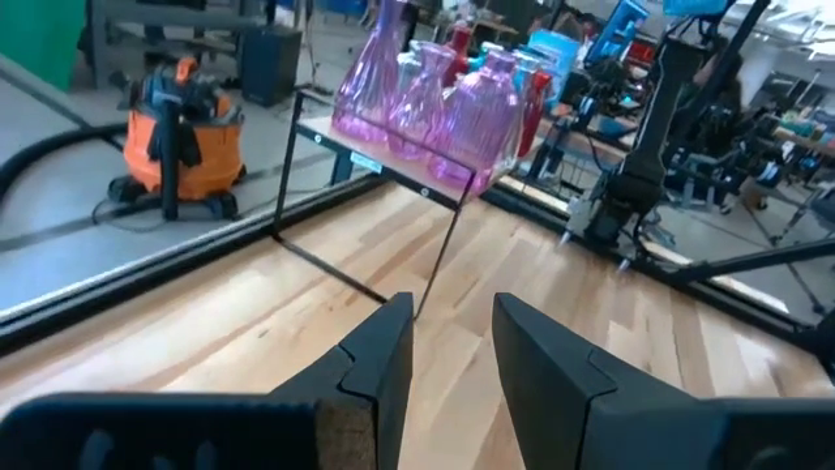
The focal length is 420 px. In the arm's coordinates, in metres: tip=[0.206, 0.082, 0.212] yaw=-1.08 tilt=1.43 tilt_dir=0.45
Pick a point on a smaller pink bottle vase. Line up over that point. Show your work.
Smaller pink bottle vase: at (415, 118)
Going straight down, the gripper lands: below the picture
Error right in the picture: about -0.009 m
Error up in the picture: about 0.338 m
Picture right, in the arm's axes = (cos(yaw), sin(yaw)) = (cos(-1.08), sin(-1.08)) = (0.471, -0.882)
Picture up, in the arm's axes = (-sin(yaw), cos(yaw)) = (0.882, 0.471)
Move = error right * picture right + error up * picture up = -0.009 * (0.471, -0.882) + 0.338 * (0.882, 0.471) = (0.294, 0.167) m
Goal = tip + move = (0.206, 0.082) + (0.294, 0.167) = (0.500, 0.249) m
Distance to move = sqrt(0.294^2 + 0.167^2) = 0.338 m
Lined up to begin with (within 0.02 m)? 0.338 >= 0.02, so no
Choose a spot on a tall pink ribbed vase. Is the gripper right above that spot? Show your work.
Tall pink ribbed vase: at (363, 99)
Going straight down, the gripper lands: below the picture
Error right in the picture: about -0.065 m
Error up in the picture: about 0.367 m
Picture right, in the arm's axes = (cos(yaw), sin(yaw)) = (cos(-1.08), sin(-1.08)) = (0.471, -0.882)
Picture up, in the arm's axes = (-sin(yaw), cos(yaw)) = (0.882, 0.471)
Move = error right * picture right + error up * picture up = -0.065 * (0.471, -0.882) + 0.367 * (0.882, 0.471) = (0.293, 0.230) m
Goal = tip + move = (0.206, 0.082) + (0.293, 0.230) = (0.499, 0.312) m
Distance to move = sqrt(0.293^2 + 0.230^2) = 0.372 m
Lined up (within 0.02 m)? 0.372 >= 0.02, so no
